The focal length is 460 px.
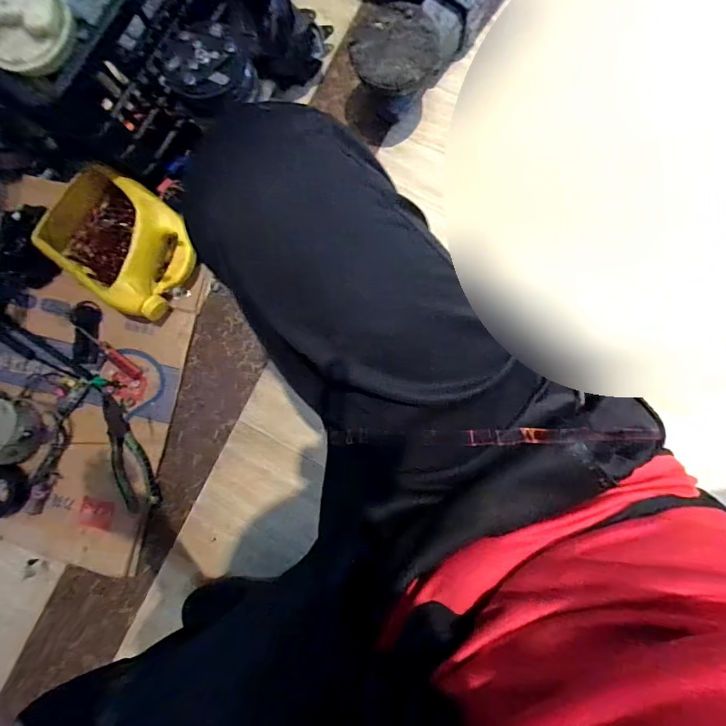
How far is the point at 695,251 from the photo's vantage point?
0.91 metres

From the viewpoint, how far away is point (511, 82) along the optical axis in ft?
2.82

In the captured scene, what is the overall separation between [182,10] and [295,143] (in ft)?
1.83

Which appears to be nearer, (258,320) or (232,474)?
(258,320)

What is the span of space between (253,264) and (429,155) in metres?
0.65

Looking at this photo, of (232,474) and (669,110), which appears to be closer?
(232,474)

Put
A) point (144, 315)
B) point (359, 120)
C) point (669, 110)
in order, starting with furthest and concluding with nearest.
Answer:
point (669, 110), point (359, 120), point (144, 315)

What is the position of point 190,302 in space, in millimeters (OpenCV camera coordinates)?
(-295, -102, 776)

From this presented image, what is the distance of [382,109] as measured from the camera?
75.5 cm

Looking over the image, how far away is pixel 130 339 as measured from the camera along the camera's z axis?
0.77m

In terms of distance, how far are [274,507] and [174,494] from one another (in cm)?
16.1

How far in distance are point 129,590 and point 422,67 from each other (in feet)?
2.99

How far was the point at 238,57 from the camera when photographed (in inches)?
24.71

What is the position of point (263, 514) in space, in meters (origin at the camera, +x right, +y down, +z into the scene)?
(-0.165, 0.250, 0.752)

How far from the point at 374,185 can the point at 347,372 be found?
122 millimetres

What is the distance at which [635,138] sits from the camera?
939mm

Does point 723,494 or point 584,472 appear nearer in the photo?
point 584,472

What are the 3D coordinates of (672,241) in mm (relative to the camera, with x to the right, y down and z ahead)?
(638, -250, 939)

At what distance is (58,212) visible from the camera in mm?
765

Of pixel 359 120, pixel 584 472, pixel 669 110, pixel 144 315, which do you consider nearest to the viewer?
pixel 584 472

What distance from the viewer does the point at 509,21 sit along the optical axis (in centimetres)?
80.6

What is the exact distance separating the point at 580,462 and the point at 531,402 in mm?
52

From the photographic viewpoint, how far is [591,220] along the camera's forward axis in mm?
972
